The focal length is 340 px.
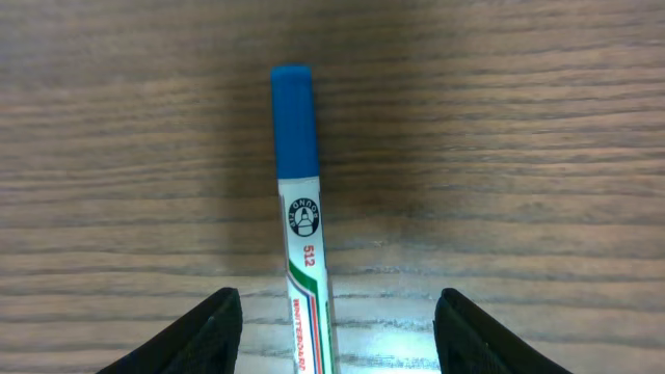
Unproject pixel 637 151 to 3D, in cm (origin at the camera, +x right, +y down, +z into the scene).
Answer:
(11.3, -1.4, 12.4)

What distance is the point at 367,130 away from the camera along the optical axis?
12.7 centimetres

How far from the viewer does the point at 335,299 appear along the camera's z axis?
0.132 m

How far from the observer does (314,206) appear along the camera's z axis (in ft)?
0.381

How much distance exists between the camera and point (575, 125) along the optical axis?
0.409 feet

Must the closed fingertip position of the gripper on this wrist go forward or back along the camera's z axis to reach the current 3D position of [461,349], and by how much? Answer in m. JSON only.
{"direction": "back", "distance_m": 0.018}

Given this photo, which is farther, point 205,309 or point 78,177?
point 78,177

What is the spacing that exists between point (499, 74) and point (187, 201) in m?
0.128

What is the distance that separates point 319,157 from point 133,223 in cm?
7.9

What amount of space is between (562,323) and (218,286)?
0.135m

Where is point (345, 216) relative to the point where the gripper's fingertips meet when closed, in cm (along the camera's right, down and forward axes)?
(0.5, -2.3, 3.5)

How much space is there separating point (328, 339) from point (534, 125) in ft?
0.358

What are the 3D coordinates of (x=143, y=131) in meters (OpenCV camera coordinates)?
(-0.074, -0.022, 0.130)

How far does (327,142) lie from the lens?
12.8 centimetres

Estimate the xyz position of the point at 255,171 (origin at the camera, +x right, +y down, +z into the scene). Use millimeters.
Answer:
(-31, -6, 130)

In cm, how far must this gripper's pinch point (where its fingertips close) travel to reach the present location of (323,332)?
2.9

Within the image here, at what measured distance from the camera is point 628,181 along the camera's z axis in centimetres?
12.5

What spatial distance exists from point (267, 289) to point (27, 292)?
3.90 inches

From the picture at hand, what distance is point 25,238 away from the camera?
13.5cm

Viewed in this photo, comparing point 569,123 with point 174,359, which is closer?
point 174,359

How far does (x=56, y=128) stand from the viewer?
131mm

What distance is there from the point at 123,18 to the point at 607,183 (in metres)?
0.194

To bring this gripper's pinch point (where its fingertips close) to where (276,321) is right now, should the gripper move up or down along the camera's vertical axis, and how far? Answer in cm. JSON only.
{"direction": "down", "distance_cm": 1.9}

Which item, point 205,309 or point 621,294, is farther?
point 621,294

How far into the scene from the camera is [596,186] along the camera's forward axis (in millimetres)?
126
